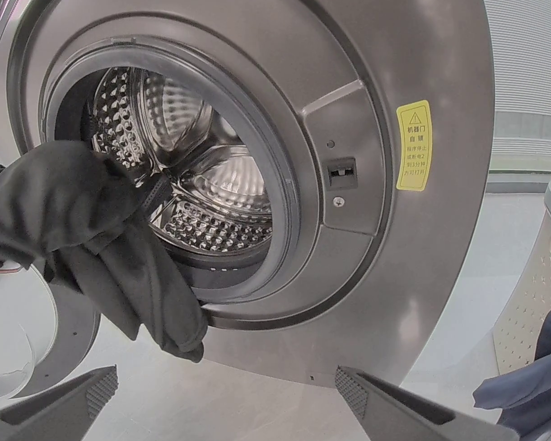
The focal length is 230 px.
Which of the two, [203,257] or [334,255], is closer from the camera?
[334,255]

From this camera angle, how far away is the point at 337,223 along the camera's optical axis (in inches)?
7.31

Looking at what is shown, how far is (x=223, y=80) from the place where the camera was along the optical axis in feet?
0.447

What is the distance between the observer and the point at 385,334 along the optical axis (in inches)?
9.85

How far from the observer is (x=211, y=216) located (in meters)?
0.569

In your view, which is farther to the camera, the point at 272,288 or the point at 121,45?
the point at 272,288

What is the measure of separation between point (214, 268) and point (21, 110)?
0.351 metres

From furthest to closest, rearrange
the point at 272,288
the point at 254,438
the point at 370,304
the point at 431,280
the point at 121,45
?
the point at 254,438
the point at 272,288
the point at 370,304
the point at 431,280
the point at 121,45

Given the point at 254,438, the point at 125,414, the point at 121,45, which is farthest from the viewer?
the point at 125,414

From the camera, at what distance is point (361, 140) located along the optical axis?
14.2cm

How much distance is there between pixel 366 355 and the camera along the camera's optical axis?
0.291m

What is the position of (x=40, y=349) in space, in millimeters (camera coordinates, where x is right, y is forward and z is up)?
(-393, 231, -216)

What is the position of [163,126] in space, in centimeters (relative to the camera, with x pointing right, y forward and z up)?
(-25.1, 49.6, 23.0)

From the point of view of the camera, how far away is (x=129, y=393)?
17.95 inches

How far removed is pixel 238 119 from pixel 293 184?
5.8cm

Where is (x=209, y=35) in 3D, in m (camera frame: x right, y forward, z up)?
(-0.034, 0.123, 0.116)

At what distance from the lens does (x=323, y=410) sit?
0.387 m

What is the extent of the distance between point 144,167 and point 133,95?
0.179m

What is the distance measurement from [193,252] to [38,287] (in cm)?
27.1

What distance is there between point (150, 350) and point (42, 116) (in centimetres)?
67.2

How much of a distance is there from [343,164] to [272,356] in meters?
0.350

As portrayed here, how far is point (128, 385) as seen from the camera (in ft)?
1.570

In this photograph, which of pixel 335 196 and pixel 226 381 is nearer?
pixel 335 196
